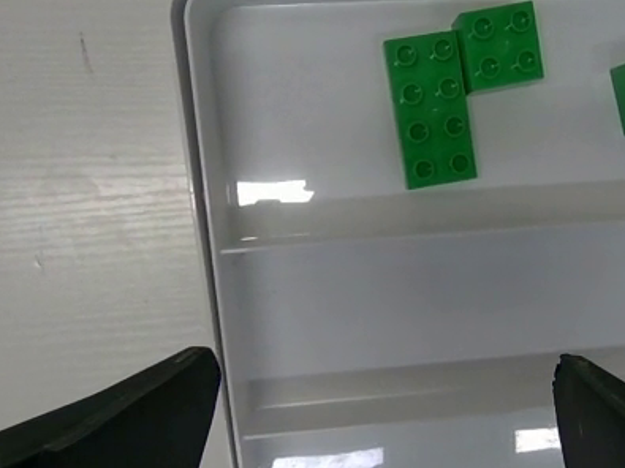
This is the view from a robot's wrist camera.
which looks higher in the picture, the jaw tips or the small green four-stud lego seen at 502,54 the small green four-stud lego seen at 502,54
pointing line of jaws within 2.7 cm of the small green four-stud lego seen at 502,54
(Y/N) N
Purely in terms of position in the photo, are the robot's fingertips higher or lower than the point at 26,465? higher
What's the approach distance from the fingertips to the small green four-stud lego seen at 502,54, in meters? 0.161 m
